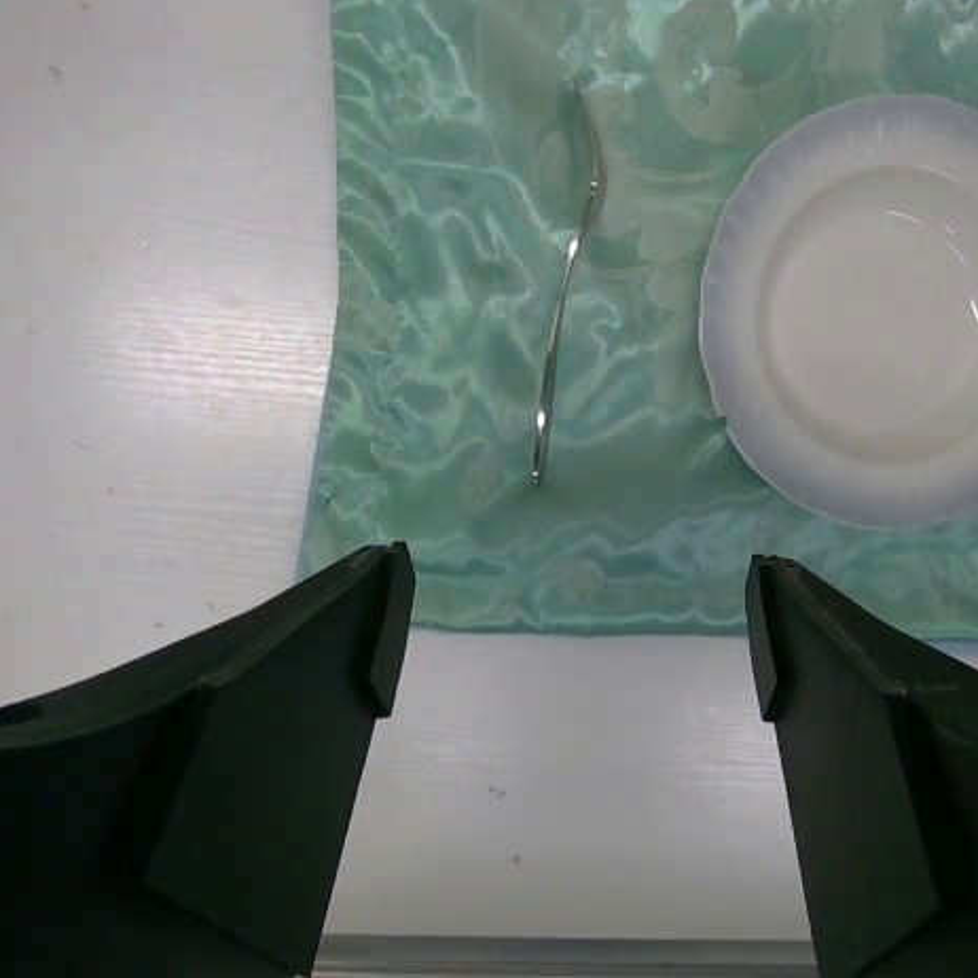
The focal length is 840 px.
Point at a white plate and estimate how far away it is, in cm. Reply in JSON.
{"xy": [900, 274], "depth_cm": 42.8}
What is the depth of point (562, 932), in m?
0.453
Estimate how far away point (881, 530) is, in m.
0.442
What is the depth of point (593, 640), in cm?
43.5
